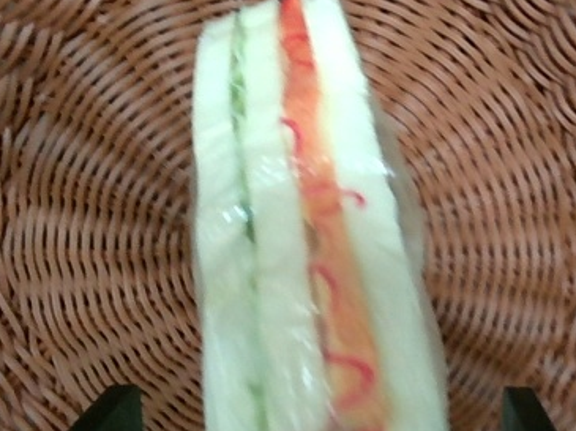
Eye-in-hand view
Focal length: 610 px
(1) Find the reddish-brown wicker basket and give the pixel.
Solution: (573, 131)
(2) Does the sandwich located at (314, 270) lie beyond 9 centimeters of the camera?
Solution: yep
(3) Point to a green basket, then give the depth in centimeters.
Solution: I don't see a green basket.
